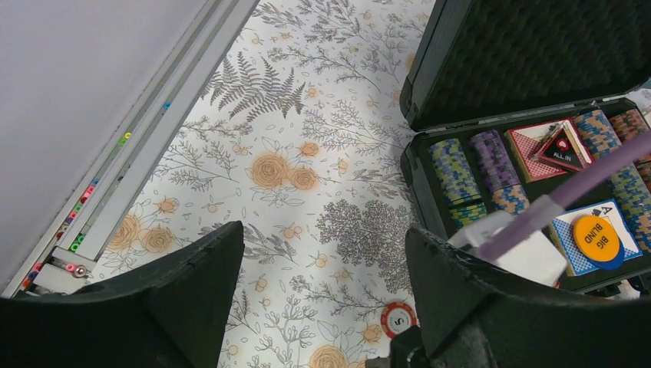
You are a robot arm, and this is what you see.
### What's the approach-axis offset to the metal rail @ [146, 146] from the fingertips? Tell me briefly.
8.3 inches ahead.

### What distance is the blue deck @ [566, 236] from the camera at? Answer in a sentence.
It's about 13.6 inches away.

### From the wrist camera, does the red chip @ [398, 319] show up left or right of the gripper? Tell me briefly.
Right, judging by the image.

### How much left-right adjustment before the fingers are lined up with the metal rail @ [146, 146]? Tell me briefly.
Best guess: 8.5 inches left.

### How far from the tips of my gripper is the red deck @ [531, 142]? Answer in a sentence.
The fingertips are 13.5 inches from the red deck @ [531, 142].

### What lateral offset separates the blue deck @ [566, 236] from the gripper's fingertips? Answer in a sentence.
It's 10.1 inches right.

